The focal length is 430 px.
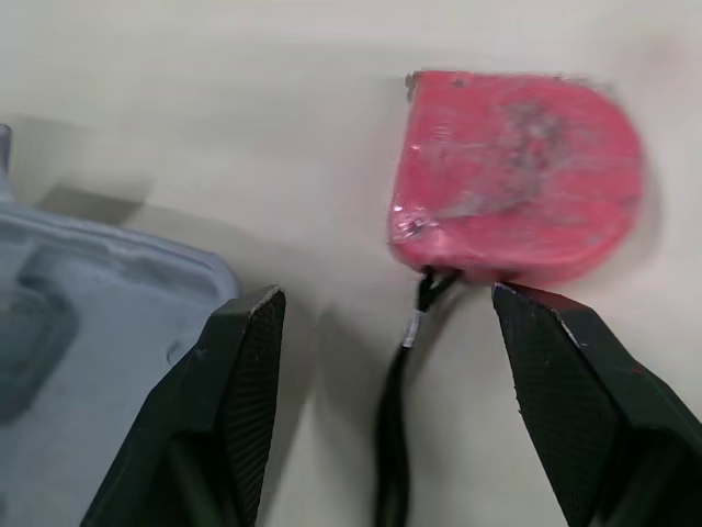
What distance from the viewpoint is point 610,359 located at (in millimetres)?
65

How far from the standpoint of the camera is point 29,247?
122 mm

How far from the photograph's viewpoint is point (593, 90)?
4.26 inches

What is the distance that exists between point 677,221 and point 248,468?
113mm

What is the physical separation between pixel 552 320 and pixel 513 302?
1.8 centimetres

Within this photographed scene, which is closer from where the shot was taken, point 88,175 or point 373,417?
point 373,417

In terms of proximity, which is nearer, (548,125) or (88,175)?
(548,125)

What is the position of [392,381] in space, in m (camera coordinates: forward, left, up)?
(0.100, -0.009, -0.027)

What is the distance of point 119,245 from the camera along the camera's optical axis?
11.0cm

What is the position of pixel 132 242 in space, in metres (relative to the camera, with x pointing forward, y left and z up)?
(0.108, 0.056, 0.006)

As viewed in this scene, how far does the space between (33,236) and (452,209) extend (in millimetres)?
116

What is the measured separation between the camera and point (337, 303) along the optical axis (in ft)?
0.363

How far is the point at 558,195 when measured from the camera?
9.7 cm

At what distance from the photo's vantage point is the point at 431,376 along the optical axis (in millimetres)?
99

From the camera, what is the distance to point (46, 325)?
116 mm

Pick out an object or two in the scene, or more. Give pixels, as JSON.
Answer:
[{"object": "table", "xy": [218, 110]}]

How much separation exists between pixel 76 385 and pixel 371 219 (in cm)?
8.9

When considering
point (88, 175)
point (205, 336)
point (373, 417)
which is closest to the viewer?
point (205, 336)
